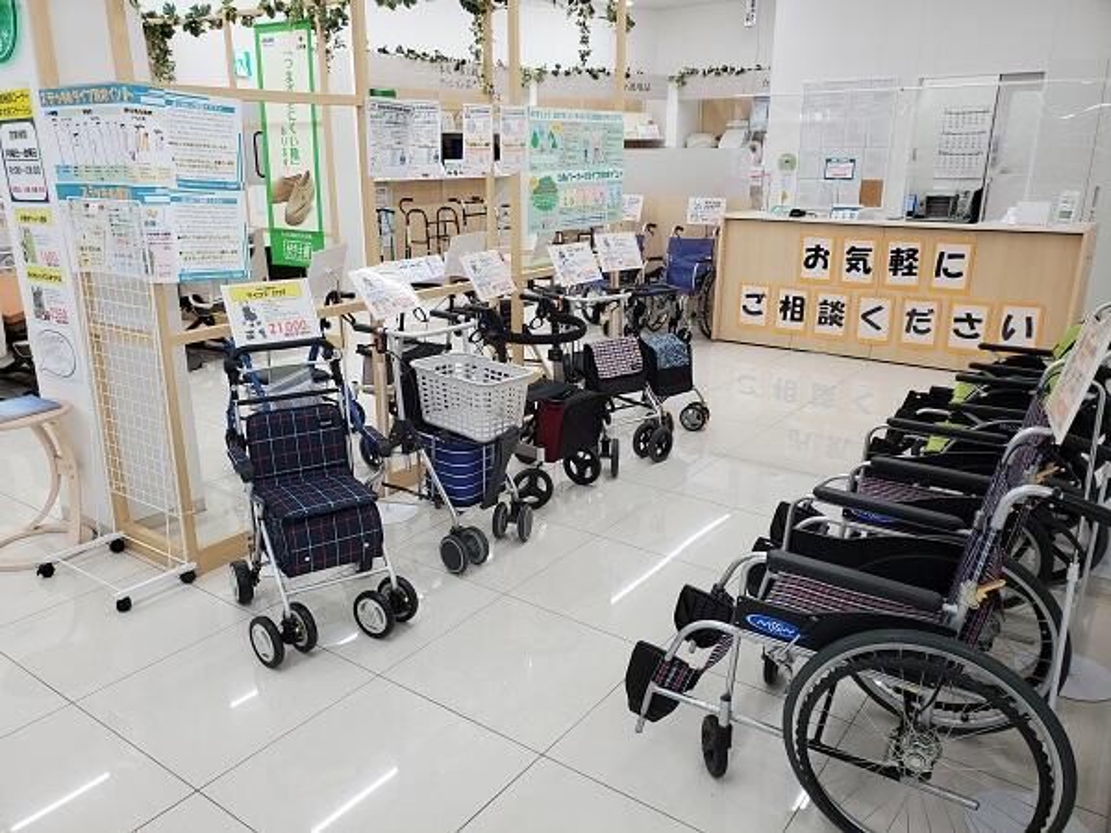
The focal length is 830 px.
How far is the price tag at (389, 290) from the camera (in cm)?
343.0
